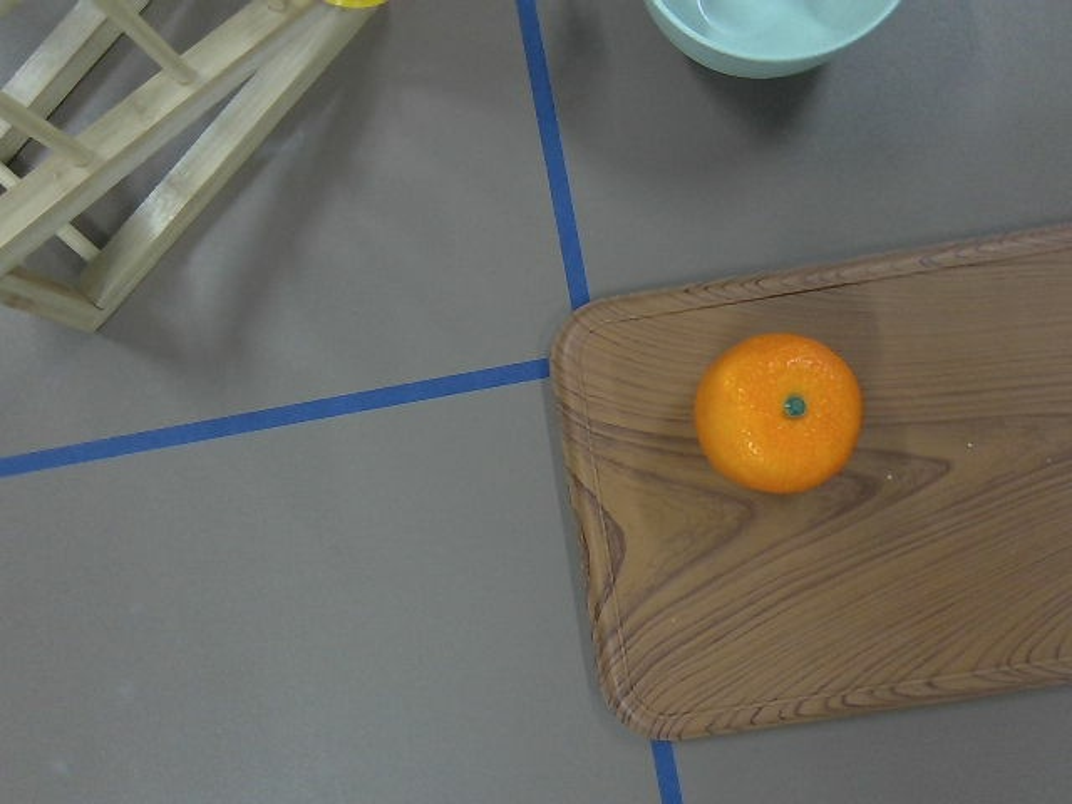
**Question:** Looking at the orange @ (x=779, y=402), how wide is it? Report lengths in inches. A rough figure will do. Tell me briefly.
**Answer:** Maybe 3 in.

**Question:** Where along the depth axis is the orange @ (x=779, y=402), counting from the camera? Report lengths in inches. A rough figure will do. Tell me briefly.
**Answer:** Its depth is about 13 in.

